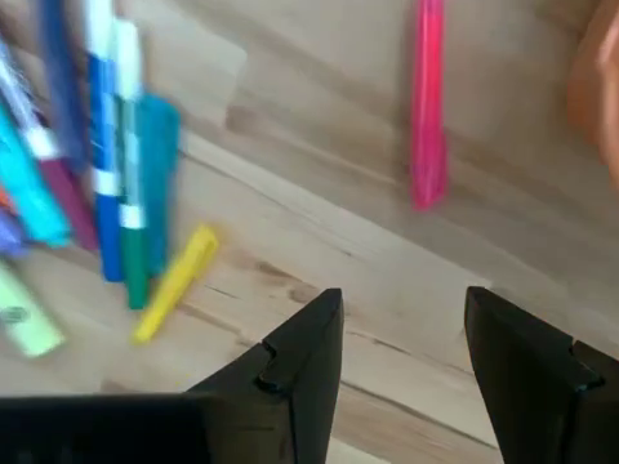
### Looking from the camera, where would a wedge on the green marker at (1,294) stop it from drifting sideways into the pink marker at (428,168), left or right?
right

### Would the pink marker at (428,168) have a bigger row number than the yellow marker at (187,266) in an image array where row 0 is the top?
no

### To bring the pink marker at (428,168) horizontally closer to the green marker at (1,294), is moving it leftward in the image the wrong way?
no

